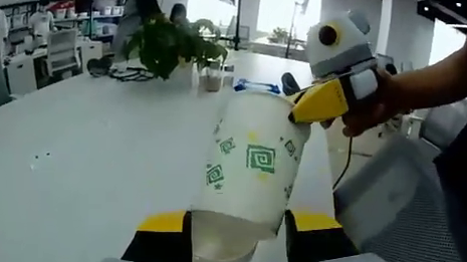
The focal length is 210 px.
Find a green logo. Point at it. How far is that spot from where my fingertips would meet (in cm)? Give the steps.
Where the fingertips would meet: at (232, 195), depth ~ 12.4 cm
Green logo: at (261, 158), depth ~ 11.6 cm
Forward = object depth - fingertip depth = 11.6 - 12.4 = -0.8 cm
Right of the fingertips ~ 1.6 cm
Down from the fingertips ~ -2.6 cm
Straight-line distance = sqrt(forward**2 + right**2 + down**2) = sqrt((-0.8)**2 + 1.6**2 + (-2.6)**2) = 3.2 cm
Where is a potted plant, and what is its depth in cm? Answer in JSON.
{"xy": [165, 44], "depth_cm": 67.2}
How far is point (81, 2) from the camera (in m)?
2.704
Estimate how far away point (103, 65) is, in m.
0.917
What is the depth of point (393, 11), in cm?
341.8
